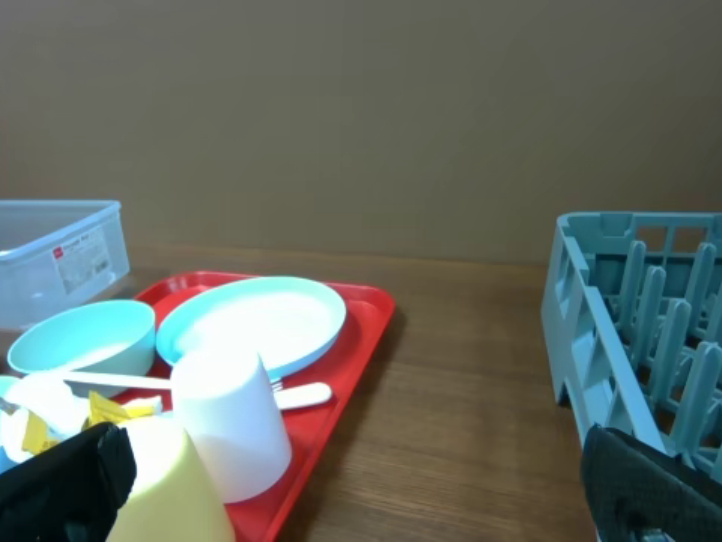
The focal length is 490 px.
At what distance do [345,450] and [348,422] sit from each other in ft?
0.094

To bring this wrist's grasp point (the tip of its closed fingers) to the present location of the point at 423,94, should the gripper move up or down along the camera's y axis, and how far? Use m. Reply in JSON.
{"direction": "up", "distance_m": 0.240}

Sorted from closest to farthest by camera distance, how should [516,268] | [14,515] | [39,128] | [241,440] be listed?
[14,515] < [241,440] < [516,268] < [39,128]

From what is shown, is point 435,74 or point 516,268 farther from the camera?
point 516,268

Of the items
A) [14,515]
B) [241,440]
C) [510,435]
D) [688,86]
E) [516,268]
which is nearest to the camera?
[14,515]

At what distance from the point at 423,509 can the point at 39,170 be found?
0.807 meters

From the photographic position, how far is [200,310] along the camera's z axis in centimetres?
53.1

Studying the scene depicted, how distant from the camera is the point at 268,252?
707 mm

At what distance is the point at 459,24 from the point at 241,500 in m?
0.501

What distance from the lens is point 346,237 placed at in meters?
0.673

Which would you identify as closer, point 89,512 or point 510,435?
point 89,512

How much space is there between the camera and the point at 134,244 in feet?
2.528

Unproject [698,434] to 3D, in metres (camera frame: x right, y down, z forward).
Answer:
(0.209, 0.101, 0.301)

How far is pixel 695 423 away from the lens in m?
0.298

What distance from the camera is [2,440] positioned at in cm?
30.4

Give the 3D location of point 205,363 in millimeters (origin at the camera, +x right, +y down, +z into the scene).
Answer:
(-99, 59, 308)

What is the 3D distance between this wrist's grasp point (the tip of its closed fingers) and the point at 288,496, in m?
0.233

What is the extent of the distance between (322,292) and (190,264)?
0.830ft

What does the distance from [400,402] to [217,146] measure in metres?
0.457

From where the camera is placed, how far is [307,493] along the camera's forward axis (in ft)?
1.044

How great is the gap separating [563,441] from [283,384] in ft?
0.732

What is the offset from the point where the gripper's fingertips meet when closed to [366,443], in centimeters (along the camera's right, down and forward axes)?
(0.5, 9.1, 26.1)

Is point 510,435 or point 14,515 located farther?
point 510,435

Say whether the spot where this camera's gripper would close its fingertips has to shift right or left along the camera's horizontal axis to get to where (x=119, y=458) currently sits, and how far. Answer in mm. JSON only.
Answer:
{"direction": "left", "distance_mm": 44}

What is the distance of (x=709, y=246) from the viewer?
40.3 centimetres

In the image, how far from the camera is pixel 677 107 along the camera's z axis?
0.501m

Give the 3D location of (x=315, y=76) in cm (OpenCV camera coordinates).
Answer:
(-5.6, -23.8, 59.3)
